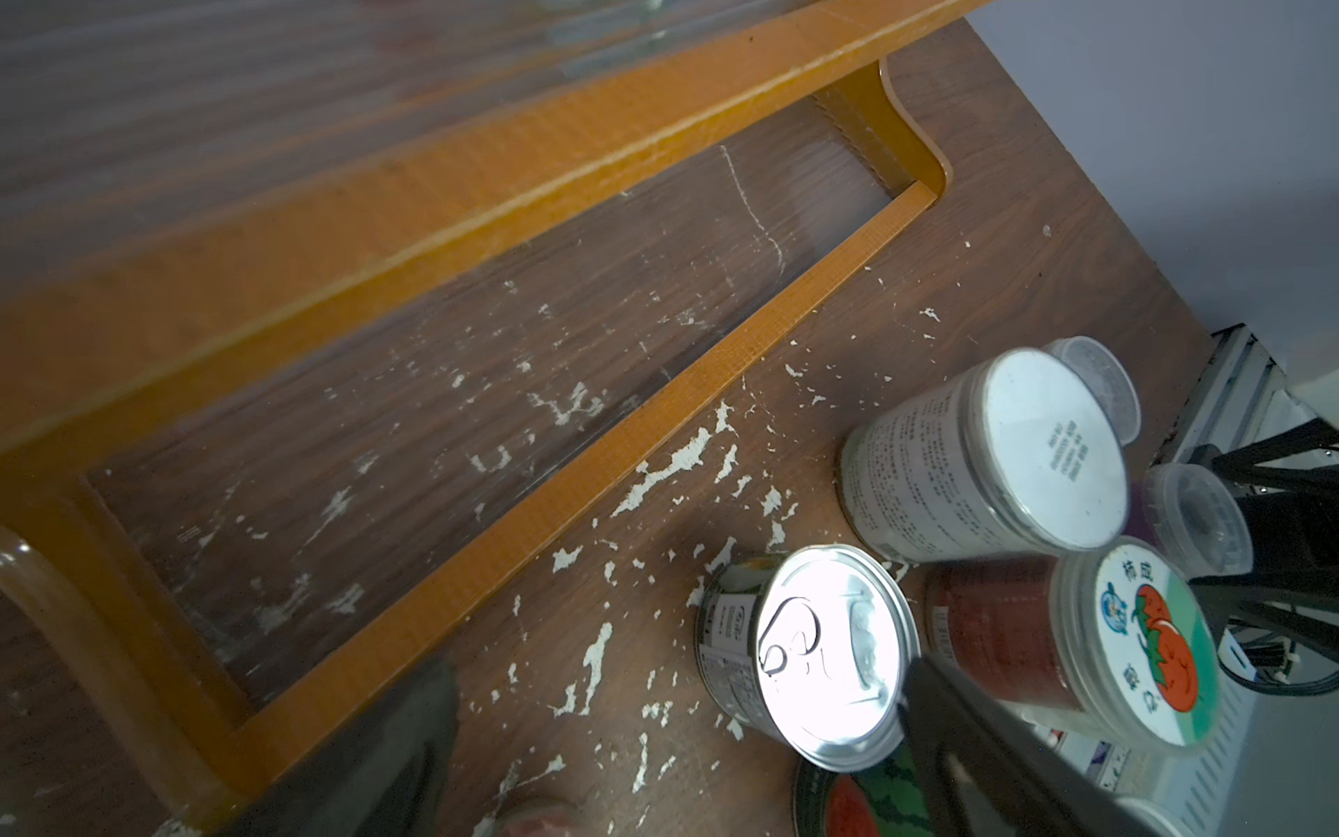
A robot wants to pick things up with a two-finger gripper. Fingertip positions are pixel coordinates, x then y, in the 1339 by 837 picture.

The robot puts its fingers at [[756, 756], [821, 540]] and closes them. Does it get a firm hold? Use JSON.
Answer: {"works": true}

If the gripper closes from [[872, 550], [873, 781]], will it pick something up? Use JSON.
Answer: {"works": false, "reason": "slips"}

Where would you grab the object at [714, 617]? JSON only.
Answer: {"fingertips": [[785, 771], [796, 532]]}

